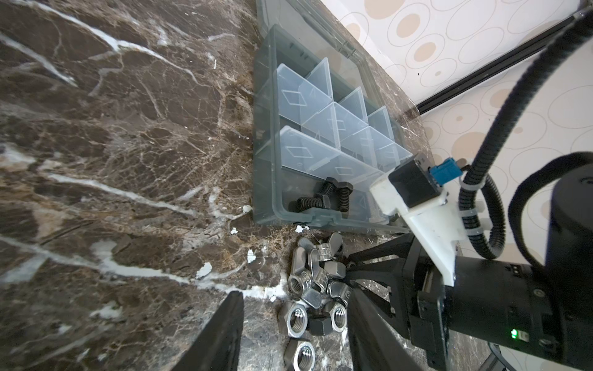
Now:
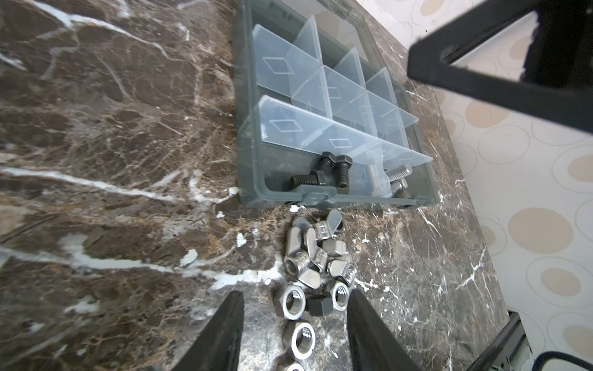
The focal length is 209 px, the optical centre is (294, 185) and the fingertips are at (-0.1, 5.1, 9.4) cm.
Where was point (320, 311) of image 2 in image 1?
[321, 330]
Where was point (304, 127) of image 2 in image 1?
[315, 155]
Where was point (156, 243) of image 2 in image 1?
[176, 254]
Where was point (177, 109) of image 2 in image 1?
[202, 130]
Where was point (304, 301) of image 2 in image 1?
[306, 320]
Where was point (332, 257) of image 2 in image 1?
[333, 279]
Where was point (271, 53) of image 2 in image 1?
[290, 87]
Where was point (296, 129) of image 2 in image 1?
[307, 156]
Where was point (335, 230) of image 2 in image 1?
[336, 253]
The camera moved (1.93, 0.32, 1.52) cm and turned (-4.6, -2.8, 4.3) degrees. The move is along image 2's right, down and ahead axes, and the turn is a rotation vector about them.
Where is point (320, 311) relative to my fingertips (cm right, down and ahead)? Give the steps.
Same point in image 1: (321, 330)
Lens distortion: small
With the camera's turn undone = (321, 330) rotated by (4.6, 2.8, -4.3) degrees = (340, 305)
Shift in x = 340 - 320 = 20 px
Pixels from centre = 340 - 294 = 46 px
Depth = (focal length * move right - pixels from centre * move ahead) / shift = (209 * 1.93 - 46 * 1.52) / 20 = (403.37 - 69.92) / 20 = 333.45 / 20 = 16.7 cm
Right of the camera ≈ 2.1 cm
Down from the camera ≈ 9.5 cm
From the fingertips = (right, down, depth) - fingertips = (2.1, 9.5, 16.7) - (-0.1, 5.1, 9.4) = (2.2, 4.4, 7.3) cm
Between the fingers? no
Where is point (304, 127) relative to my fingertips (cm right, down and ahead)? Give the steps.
Same point in image 1: (315, 155)
Lens distortion: small
With the camera's turn undone = (315, 155) rotated by (4.6, 2.8, -4.3) degrees = (323, 135)
Shift in x = 323 - 304 = 19 px
Pixels from centre = 323 - 294 = 29 px
Depth = (focal length * move right - pixels from centre * move ahead) / shift = (209 * 1.93 - 29 * 1.52) / 19 = (403.37 - 44.08) / 19 = 359.29 / 19 = 18.9 cm
Right of the camera ≈ 1.0 cm
Down from the camera ≈ -4.9 cm
From the fingertips = (right, down, depth) - fingertips = (1.0, -4.9, 18.9) - (-0.1, 5.1, 9.4) = (1.1, -10.0, 9.5) cm
Between the fingers? no
